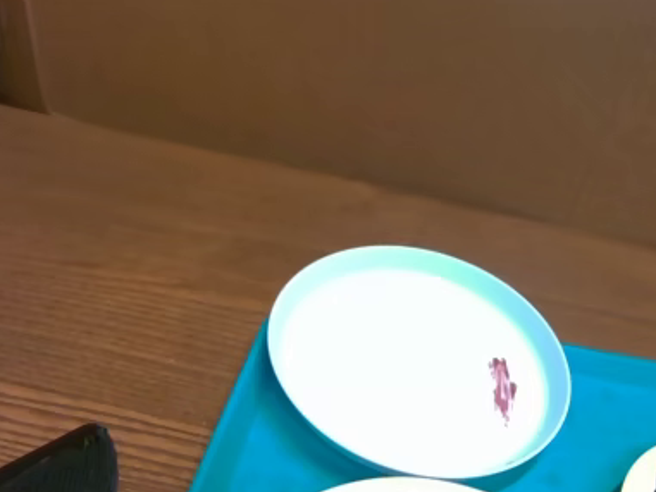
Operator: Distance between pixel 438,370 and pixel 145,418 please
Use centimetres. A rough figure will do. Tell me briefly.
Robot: Straight-line distance, pixel 438,370 to pixel 145,418: 17 centimetres.
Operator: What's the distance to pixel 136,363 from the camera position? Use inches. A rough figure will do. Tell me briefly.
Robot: Along the camera's viewing axis, pixel 136,363 is 13 inches out.
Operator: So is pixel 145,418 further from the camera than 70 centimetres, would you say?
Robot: no
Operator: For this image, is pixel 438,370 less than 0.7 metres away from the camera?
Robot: yes
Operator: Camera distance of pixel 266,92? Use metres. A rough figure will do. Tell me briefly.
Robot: Pixel 266,92 has a depth from the camera of 0.62 metres.
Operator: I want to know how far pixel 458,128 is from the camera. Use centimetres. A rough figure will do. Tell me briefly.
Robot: The range from the camera to pixel 458,128 is 57 centimetres.
